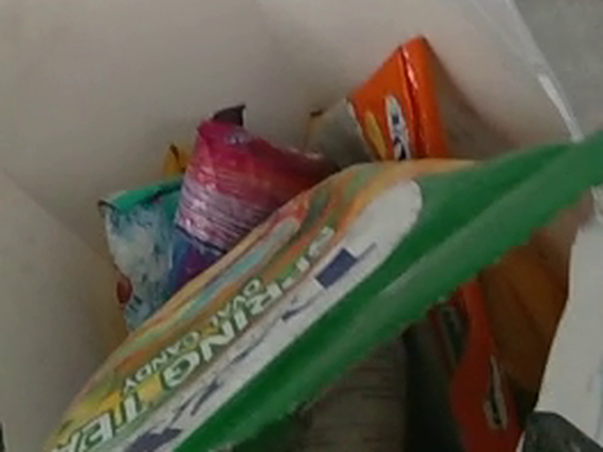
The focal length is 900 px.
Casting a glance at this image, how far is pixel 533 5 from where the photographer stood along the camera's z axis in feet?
1.58

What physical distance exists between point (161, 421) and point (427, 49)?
0.14 metres

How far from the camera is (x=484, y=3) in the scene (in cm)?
19.7

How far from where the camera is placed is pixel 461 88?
0.818 ft

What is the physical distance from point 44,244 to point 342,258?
16.6cm

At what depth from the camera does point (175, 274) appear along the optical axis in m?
0.27

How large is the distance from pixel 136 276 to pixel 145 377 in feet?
0.33

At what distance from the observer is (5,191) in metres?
0.27

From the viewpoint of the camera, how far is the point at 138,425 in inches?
6.50

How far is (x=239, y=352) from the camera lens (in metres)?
0.16

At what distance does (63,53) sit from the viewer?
0.918 ft

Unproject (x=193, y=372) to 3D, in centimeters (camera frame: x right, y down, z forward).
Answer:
(-2.0, 2.7, 16.8)

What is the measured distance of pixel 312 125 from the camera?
0.37m

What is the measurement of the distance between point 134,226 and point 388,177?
0.13 m

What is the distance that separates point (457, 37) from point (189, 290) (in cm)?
9.5

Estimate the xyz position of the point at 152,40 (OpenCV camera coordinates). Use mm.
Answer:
(-52, -64, 304)

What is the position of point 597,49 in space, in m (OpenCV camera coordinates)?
(0.150, -0.090, 0.457)
